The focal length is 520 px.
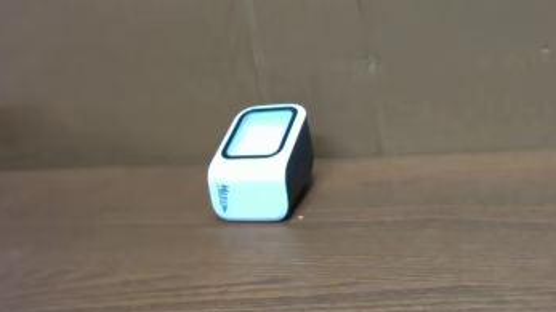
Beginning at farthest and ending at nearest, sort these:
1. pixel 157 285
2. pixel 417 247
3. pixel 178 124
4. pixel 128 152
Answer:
1. pixel 128 152
2. pixel 178 124
3. pixel 157 285
4. pixel 417 247

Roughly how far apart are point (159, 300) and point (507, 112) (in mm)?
414

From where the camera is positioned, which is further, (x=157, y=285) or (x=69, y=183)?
(x=69, y=183)

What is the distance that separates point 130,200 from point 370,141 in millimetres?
309

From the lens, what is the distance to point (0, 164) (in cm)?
91.7

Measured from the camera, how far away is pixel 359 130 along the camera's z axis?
0.644 meters

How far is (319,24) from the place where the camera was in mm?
610

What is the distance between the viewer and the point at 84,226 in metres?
0.635

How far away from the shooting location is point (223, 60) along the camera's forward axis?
0.679 metres

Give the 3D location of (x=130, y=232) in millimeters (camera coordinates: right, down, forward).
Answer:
(-159, 85, 594)

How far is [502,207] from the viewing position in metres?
0.471

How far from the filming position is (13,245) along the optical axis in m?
0.628

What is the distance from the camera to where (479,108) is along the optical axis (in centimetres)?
57.4

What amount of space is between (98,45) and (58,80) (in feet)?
0.324

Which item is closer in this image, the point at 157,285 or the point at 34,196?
the point at 157,285

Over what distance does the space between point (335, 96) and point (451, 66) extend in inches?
5.67

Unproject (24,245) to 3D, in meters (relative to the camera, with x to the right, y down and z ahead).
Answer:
(-0.281, 0.102, 0.622)

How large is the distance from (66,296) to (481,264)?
0.371 metres

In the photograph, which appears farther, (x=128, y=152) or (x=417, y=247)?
(x=128, y=152)

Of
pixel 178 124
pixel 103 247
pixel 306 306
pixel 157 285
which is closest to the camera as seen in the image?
pixel 306 306

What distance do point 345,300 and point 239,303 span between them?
0.290ft

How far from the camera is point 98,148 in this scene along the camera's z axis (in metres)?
0.822

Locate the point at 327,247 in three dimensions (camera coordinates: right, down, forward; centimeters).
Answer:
(4.7, 8.4, 47.5)
